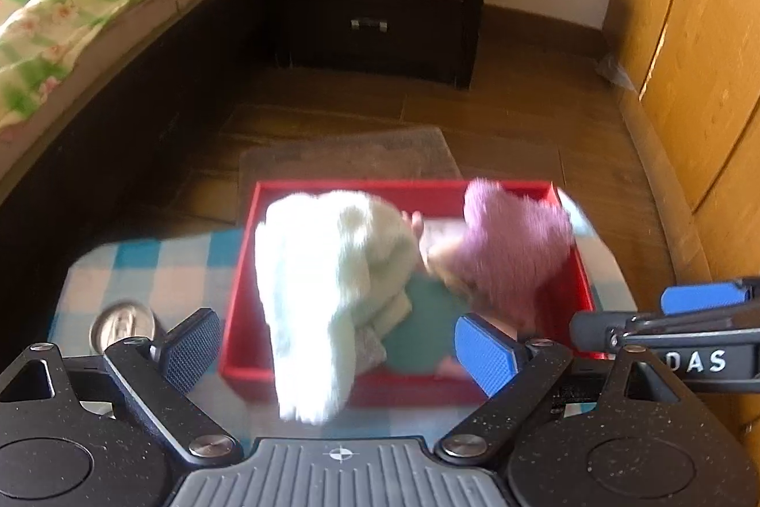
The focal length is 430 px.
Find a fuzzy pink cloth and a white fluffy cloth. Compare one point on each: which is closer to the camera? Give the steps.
Fuzzy pink cloth: at (515, 244), depth ~ 30.1 cm
White fluffy cloth: at (336, 258), depth ~ 23.4 cm
Comparison: 23.4 < 30.1
Answer: white fluffy cloth
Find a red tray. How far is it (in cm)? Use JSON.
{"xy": [247, 369], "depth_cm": 27.4}
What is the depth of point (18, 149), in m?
0.409
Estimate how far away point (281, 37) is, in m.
1.068
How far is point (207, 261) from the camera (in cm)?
41.8
